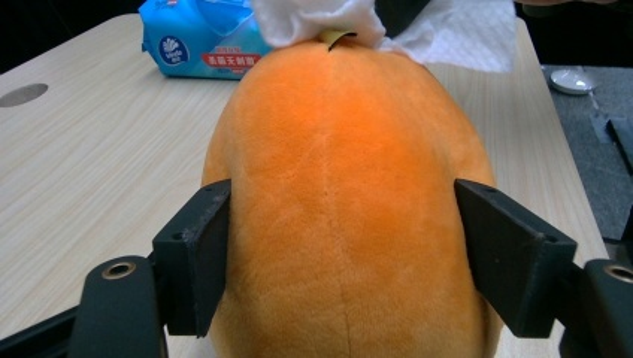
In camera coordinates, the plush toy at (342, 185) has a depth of 2.8 in.
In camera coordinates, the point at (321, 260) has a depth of 2.7 in.
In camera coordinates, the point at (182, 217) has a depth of 2.9 in.
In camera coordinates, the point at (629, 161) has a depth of 40.9 in.
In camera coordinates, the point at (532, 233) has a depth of 2.6 in.
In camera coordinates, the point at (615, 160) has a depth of 41.7 in.
